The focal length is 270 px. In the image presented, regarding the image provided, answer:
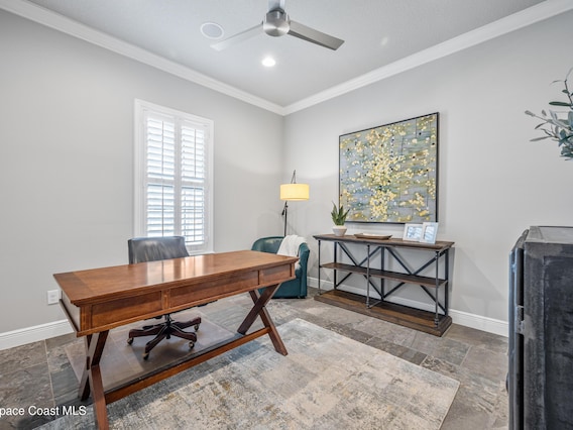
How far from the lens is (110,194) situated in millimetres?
2907

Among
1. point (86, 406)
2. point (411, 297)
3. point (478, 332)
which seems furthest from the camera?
point (411, 297)

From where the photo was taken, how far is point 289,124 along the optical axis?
15.9ft

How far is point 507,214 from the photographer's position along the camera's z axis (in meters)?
2.76

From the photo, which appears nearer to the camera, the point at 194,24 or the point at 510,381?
the point at 510,381

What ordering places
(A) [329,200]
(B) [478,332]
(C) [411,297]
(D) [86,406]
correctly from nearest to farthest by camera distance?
(D) [86,406], (B) [478,332], (C) [411,297], (A) [329,200]

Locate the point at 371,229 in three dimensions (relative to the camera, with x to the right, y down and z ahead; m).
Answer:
(1.14, 0.20, 3.74)

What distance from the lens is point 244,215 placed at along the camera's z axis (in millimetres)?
4309

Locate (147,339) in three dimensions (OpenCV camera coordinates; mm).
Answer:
(-1326, 1186, 2526)

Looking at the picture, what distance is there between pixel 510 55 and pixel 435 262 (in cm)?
221

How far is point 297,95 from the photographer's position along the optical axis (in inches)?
172

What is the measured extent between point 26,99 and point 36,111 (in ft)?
0.38

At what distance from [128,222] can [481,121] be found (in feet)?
13.0

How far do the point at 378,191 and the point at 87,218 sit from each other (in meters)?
3.42

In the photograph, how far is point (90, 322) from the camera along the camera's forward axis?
49.1 inches

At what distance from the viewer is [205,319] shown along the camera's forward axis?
119 inches

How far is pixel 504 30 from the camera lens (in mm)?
2748

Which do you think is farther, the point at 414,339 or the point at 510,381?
the point at 414,339

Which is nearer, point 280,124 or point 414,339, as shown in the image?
point 414,339

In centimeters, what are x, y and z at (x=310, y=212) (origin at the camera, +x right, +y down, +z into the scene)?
(38, -4, 452)

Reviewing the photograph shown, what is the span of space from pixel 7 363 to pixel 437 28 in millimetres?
4910

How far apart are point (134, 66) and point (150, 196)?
1522 millimetres

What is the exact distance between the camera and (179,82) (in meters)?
3.49
